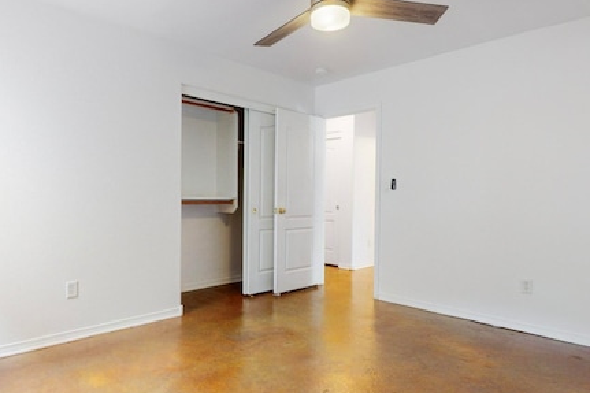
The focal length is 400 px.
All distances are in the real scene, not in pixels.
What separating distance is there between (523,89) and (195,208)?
3784 millimetres

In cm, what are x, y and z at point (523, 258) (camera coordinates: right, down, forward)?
(195, 53, 313)

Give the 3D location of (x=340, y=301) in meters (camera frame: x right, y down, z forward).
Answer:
(0.50, 1.14, 4.23)

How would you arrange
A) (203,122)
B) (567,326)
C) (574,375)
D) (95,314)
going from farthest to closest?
(203,122) → (95,314) → (567,326) → (574,375)

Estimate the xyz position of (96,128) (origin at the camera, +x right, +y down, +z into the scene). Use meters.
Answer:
(-1.56, -0.55, 3.44)

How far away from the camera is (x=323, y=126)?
503 centimetres

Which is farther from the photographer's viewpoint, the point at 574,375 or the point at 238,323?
the point at 238,323

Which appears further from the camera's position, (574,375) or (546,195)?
(546,195)

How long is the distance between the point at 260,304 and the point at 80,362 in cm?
171

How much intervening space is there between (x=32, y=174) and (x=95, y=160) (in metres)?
0.42

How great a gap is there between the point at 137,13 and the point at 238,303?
282 cm

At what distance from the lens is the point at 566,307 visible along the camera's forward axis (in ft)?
9.47

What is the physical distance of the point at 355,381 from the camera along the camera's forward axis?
7.91 feet

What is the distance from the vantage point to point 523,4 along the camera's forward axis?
266cm

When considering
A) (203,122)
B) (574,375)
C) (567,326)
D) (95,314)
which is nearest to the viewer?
(574,375)

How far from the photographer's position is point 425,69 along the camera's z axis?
3.88 metres

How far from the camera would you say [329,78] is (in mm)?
4699

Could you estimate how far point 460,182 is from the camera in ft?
11.7

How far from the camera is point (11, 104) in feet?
10.2

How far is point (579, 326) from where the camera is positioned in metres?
2.82

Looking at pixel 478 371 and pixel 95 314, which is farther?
pixel 95 314

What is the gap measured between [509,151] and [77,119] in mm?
3551

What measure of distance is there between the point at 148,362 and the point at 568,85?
12.3 ft
